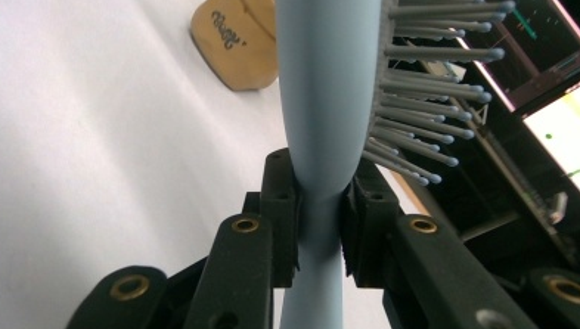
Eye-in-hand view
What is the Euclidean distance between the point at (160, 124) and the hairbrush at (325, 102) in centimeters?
About 14.9 centimetres
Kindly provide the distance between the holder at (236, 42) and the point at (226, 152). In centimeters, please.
About 8.8 centimetres
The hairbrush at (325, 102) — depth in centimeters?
About 7.1 centimetres
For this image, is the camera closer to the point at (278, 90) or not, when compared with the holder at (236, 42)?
No
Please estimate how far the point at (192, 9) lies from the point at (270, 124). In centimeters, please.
About 13.0 centimetres
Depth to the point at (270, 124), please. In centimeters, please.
About 28.4 centimetres
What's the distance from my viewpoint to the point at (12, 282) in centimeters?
About 10.8 centimetres
